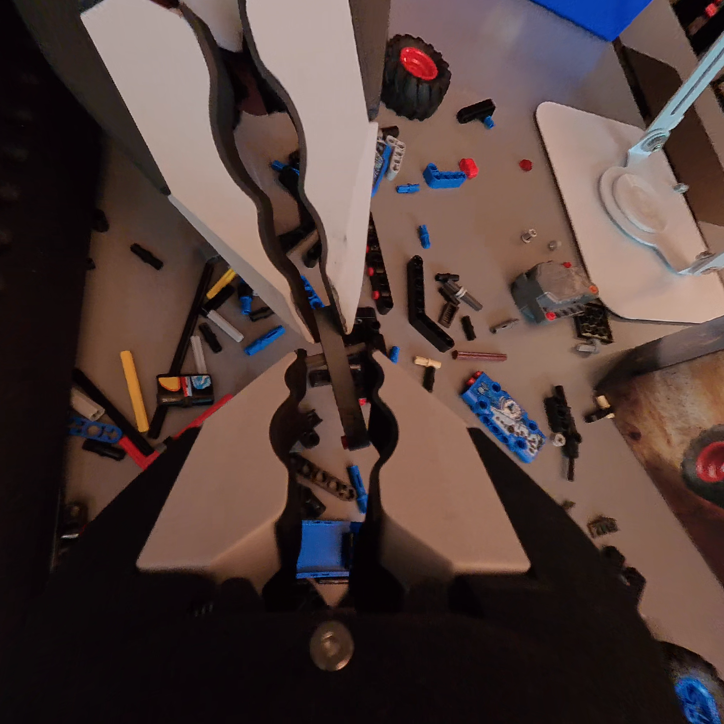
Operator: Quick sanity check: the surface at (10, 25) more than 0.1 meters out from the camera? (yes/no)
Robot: Yes.
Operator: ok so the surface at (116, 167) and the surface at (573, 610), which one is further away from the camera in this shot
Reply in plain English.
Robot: The more distant is the surface at (116, 167).
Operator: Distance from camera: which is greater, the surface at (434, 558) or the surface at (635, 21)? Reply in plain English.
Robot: The farther one is the surface at (635, 21).
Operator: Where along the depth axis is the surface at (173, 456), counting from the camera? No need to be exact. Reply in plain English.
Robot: Looks like 0.08 meters.
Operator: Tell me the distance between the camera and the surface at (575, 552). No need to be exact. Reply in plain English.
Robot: 0.07 meters or so.
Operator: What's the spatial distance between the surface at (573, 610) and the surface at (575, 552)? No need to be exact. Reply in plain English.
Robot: Close to 0.01 meters.
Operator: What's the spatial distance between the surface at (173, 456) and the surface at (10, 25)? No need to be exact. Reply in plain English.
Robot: It's about 0.25 meters.
